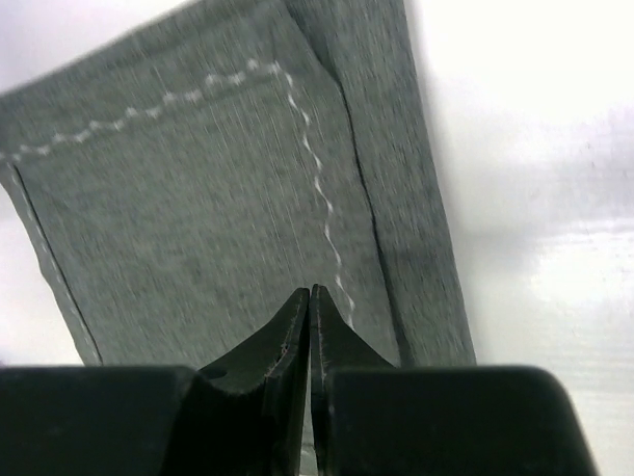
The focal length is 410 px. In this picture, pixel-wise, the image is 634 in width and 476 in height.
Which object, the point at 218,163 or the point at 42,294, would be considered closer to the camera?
the point at 218,163

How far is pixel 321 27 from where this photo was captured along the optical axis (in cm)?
16.1

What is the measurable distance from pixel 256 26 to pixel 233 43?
0.012 meters

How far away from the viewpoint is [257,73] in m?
0.175

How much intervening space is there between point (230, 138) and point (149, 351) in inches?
5.69

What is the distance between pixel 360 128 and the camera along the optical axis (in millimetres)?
166

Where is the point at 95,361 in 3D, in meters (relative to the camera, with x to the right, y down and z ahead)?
(-0.148, 0.082, 0.273)

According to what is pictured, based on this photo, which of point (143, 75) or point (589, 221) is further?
point (143, 75)

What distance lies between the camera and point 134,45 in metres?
0.185

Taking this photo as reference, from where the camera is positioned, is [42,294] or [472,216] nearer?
[472,216]

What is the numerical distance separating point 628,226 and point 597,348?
0.053 metres

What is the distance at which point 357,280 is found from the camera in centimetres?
18.8

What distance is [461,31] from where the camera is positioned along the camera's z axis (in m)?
0.150

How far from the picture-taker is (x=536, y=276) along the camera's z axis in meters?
0.167

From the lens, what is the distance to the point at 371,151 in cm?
16.7

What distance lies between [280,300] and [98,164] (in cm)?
12.0

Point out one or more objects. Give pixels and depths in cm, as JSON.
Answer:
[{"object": "napkin", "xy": [199, 211], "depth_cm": 20.8}]

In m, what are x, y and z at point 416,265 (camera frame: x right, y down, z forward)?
(0.043, 0.012, 0.176)
